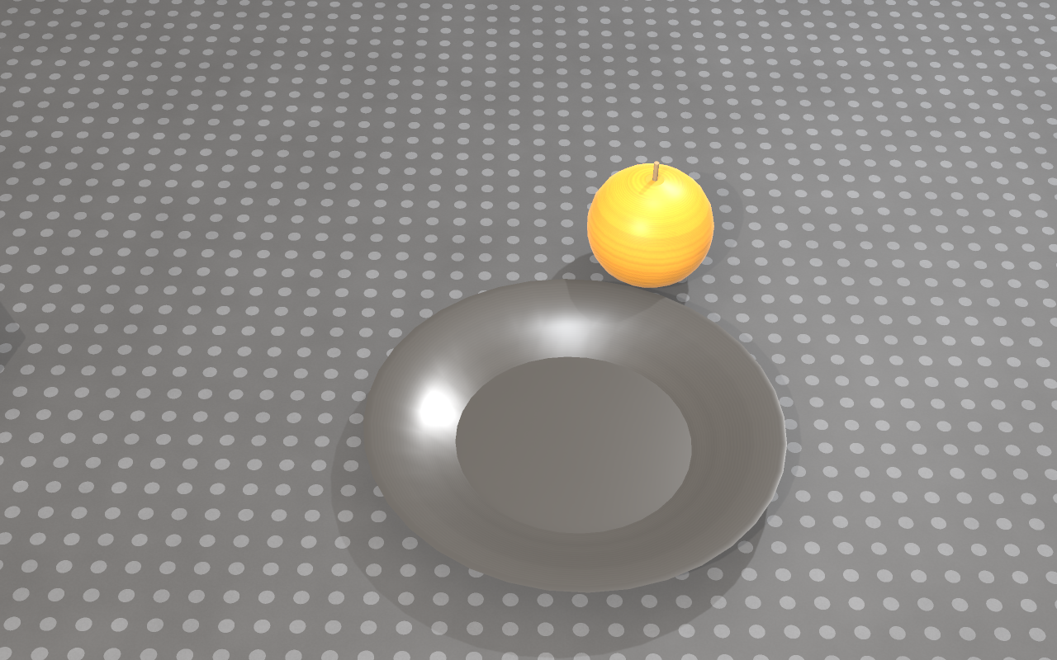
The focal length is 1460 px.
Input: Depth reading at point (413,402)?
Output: around 66 centimetres
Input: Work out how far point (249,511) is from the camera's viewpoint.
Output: around 63 centimetres
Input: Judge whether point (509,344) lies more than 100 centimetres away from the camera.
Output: nope
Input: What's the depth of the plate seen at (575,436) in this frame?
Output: around 66 centimetres
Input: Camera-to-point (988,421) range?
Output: around 68 centimetres
